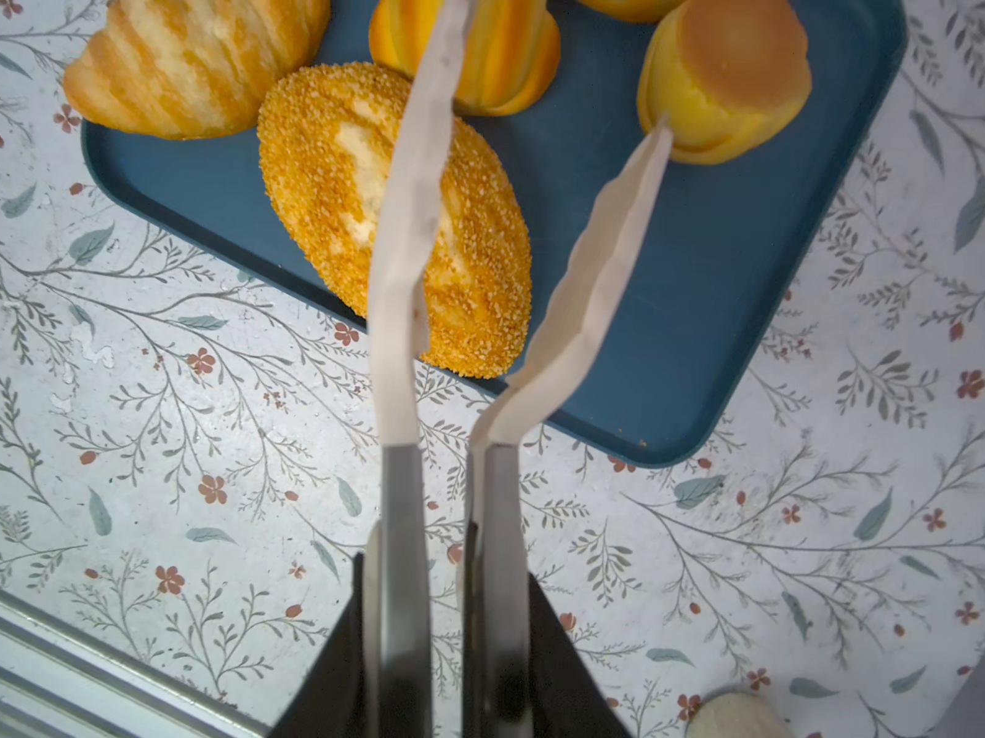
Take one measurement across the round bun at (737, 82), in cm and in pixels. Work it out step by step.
Real size ≈ 7.2 cm
Endpoints: (639, 82), (812, 82)
Size in pixels = 812 − 639 = 173 px
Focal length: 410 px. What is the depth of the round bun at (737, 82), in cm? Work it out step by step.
Depth = focal length × real size / size in pixels = 410 × 7.2 / 173 = 17.1 cm
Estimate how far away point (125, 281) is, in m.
0.242
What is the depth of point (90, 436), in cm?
25.1
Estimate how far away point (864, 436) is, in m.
0.248
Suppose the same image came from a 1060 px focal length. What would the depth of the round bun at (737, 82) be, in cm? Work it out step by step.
Depth = focal length × real size / size in pixels = 1060 × 7.2 / 173 = 44.1 cm
